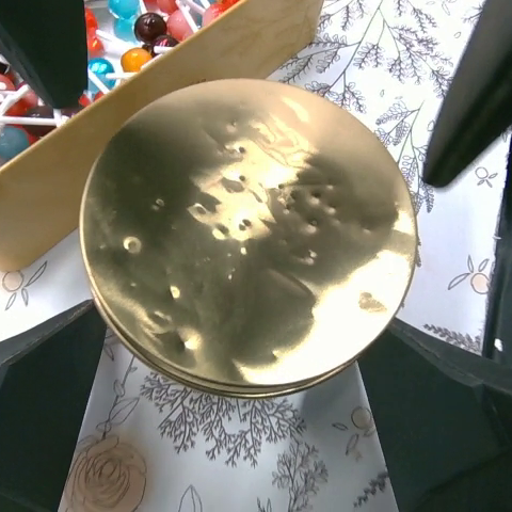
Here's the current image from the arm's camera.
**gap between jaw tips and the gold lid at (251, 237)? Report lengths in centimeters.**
5.8

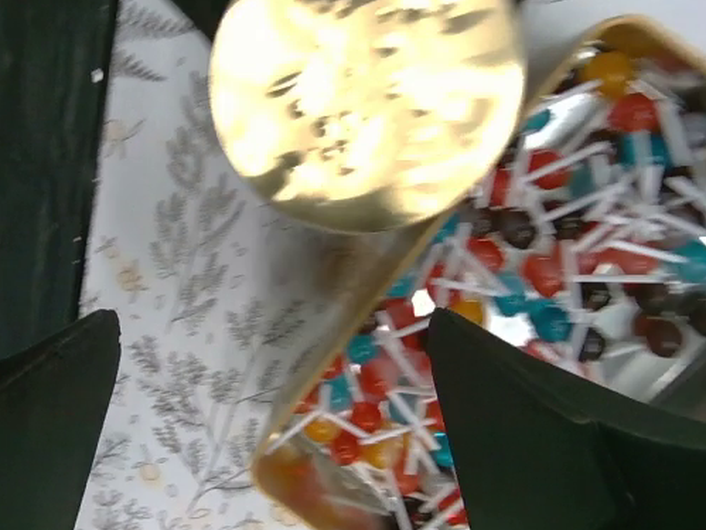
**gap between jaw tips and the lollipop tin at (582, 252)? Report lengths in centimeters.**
11.6

